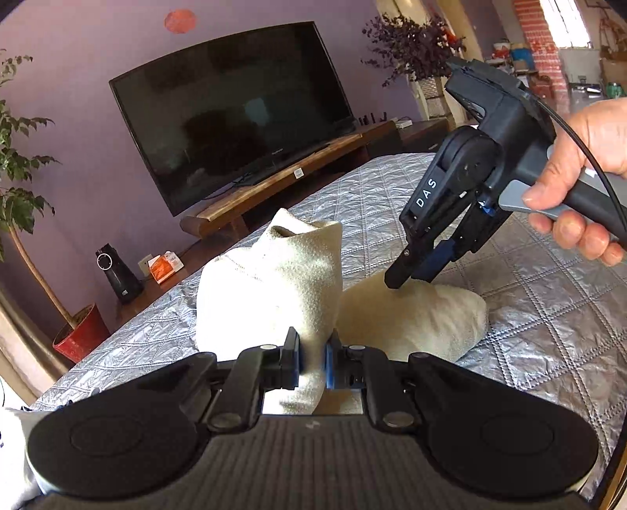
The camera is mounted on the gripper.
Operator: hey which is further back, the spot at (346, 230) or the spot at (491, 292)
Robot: the spot at (346, 230)
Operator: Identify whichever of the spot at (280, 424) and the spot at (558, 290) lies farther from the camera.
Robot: the spot at (558, 290)
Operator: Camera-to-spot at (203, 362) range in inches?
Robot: 3 inches
